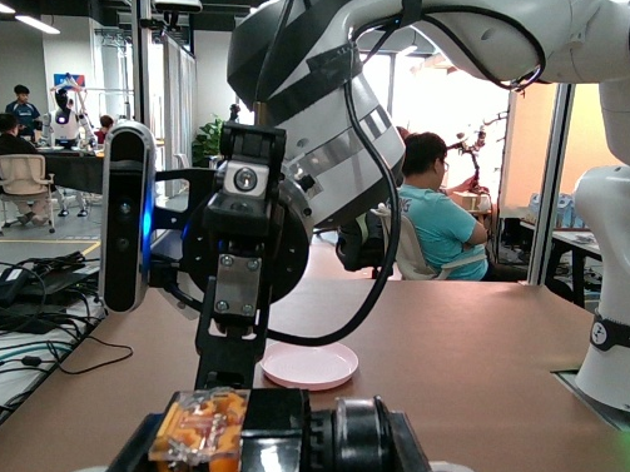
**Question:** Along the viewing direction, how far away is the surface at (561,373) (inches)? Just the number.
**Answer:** 37.1

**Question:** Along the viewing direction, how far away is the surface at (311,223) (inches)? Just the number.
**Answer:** 14.5

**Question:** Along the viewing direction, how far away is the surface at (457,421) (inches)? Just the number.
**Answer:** 30.1

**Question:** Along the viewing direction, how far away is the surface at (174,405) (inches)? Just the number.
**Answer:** 5.8

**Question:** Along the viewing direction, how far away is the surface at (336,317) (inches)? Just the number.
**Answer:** 47.5

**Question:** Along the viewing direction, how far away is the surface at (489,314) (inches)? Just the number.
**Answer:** 49.5

